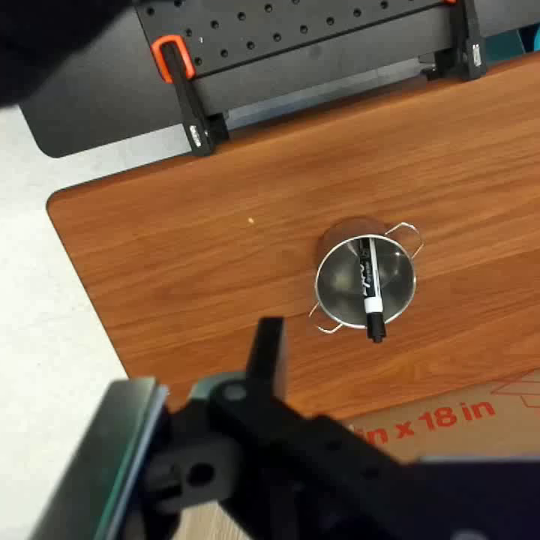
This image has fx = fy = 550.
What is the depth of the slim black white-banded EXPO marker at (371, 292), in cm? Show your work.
Actual size ≈ 10.4 cm
Endpoints: (366, 237), (377, 342)
Size in the image = sqrt((377 - 366)^2 + (342 - 237)^2) = 106 px
Depth = focal length * actual size / size in the image = 550 * 10.4 / 106 = 54.0 cm
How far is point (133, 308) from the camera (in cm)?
59.5
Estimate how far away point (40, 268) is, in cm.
136.2
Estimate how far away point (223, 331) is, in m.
0.613
